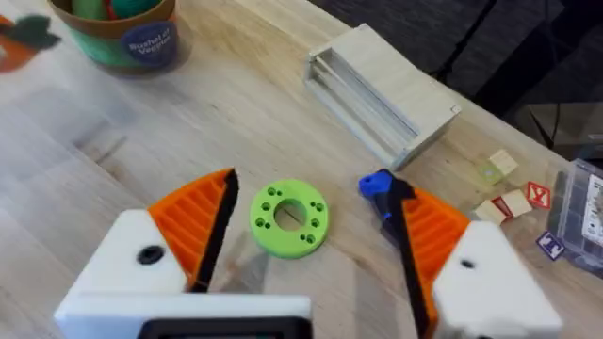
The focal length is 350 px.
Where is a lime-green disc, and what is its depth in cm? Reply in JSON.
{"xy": [287, 244], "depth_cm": 36.3}
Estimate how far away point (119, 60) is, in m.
0.417
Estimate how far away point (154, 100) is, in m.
0.444
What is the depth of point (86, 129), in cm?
41.1
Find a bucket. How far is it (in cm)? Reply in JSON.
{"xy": [130, 45], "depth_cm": 40.1}
